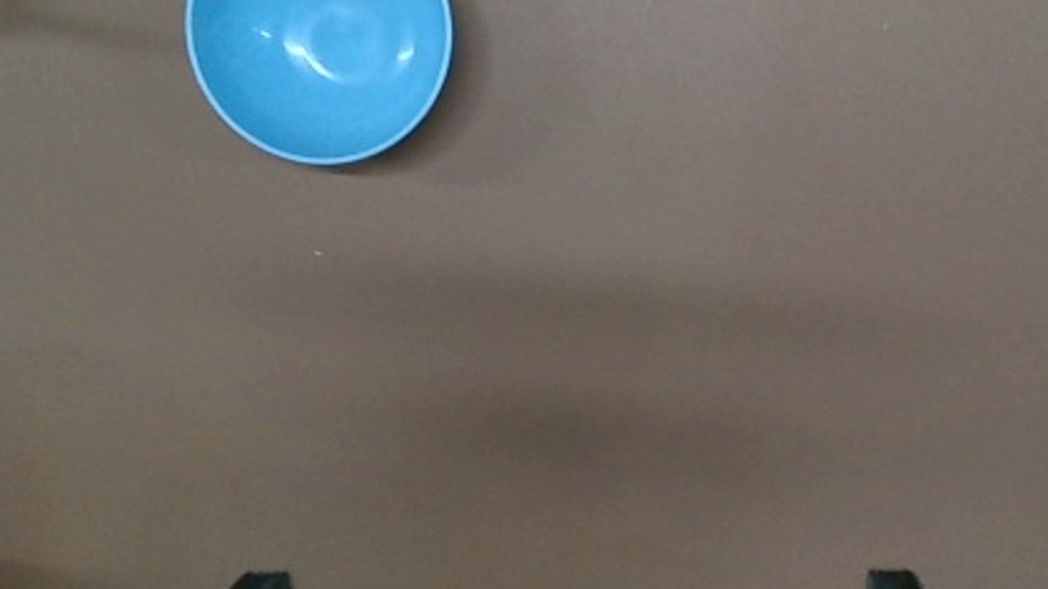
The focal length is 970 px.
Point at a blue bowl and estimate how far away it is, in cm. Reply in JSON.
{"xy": [318, 3], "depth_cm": 51.7}
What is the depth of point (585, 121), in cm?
54.3
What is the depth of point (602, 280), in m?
0.555
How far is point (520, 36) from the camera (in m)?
0.537
